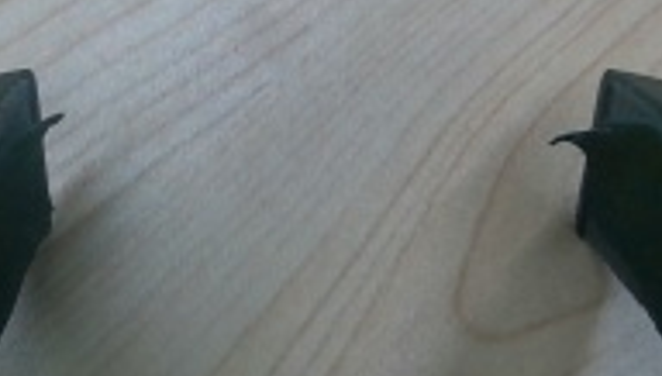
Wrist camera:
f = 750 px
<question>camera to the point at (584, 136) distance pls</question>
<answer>113 millimeters</answer>
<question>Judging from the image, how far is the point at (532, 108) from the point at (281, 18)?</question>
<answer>41 millimeters</answer>
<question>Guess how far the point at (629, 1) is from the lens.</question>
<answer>123 millimeters</answer>
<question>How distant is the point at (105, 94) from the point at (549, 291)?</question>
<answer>70 millimeters</answer>
